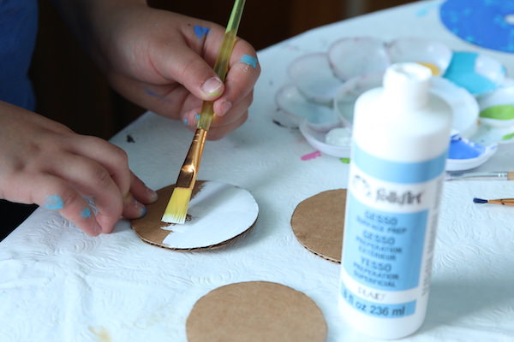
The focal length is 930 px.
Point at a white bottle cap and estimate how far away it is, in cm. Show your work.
Position in the image: (406, 85)
Edge pixels: (386, 103), (428, 68)
Apparent size = √((428 - 386)² + (103 - 68)²) = 55 px
Real size ≈ 2.8 cm
Depth = focal length × real size / apparent size = 930 × 2.8 / 55 = 47.3 cm
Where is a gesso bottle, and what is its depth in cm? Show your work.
Position in the image: (393, 202)
Edge pixels: (380, 338), (409, 63)
Apparent size = √((409 - 380)² + (338 - 63)²) = 277 px
Real size ≈ 15.0 cm
Depth = focal length × real size / apparent size = 930 × 15.0 / 277 = 50.4 cm
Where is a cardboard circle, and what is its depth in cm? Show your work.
Position in the image: (202, 220)
Edge pixels: (134, 231), (258, 206)
Apparent size = √((258 - 134)² + (231 - 206)²) = 126 px
Real size ≈ 8.6 cm
Depth = focal length × real size / apparent size = 930 × 8.6 / 126 = 63.5 cm
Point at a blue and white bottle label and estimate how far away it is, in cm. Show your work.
Position in the image: (389, 232)
Edge pixels: (379, 315), (397, 162)
Apparent size = √((397 - 379)² + (315 - 162)²) = 154 px
Real size ≈ 8.5 cm
Depth = focal length × real size / apparent size = 930 × 8.5 / 154 = 51.3 cm
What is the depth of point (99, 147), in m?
0.623
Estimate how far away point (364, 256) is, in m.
0.524
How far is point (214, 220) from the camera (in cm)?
63.6
